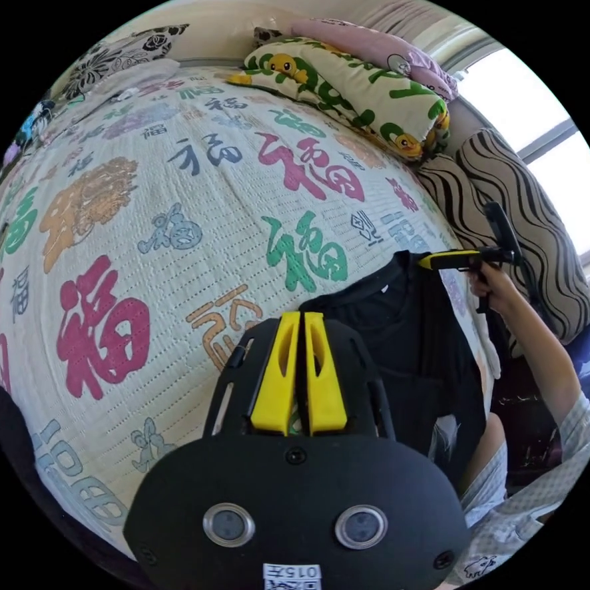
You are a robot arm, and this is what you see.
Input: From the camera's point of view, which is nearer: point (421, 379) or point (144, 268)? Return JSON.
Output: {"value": "point (144, 268)"}
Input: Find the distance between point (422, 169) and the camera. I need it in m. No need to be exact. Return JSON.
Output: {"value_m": 0.63}
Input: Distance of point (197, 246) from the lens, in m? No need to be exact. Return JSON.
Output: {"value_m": 0.18}
